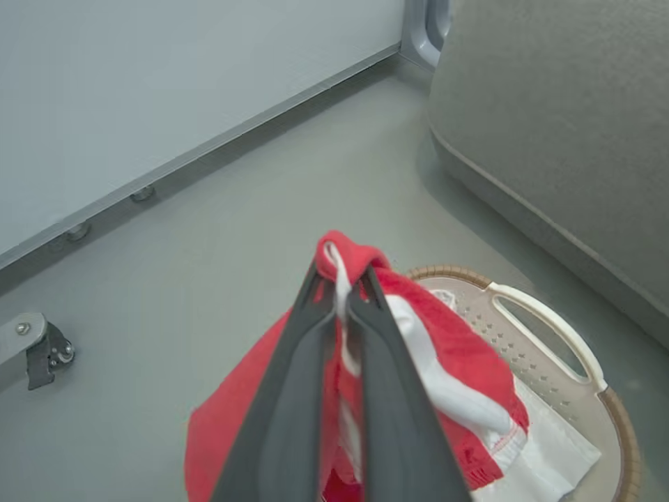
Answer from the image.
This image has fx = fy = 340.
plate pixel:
not in frame
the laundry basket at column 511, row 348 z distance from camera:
33 cm
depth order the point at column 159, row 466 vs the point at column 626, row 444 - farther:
the point at column 159, row 466
